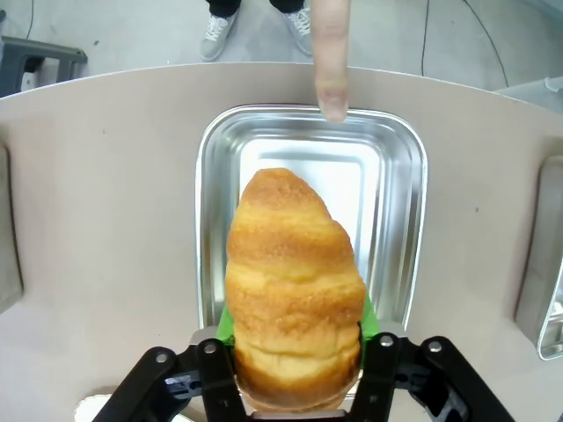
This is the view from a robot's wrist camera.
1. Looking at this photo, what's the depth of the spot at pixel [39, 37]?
102.9 centimetres
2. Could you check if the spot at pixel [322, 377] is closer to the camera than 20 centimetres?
yes
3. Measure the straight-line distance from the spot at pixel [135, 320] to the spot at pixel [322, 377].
20.6 centimetres
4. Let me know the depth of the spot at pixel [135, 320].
24.8 centimetres
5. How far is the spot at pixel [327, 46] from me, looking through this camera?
13.4 centimetres
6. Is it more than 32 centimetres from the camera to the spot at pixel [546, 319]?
no
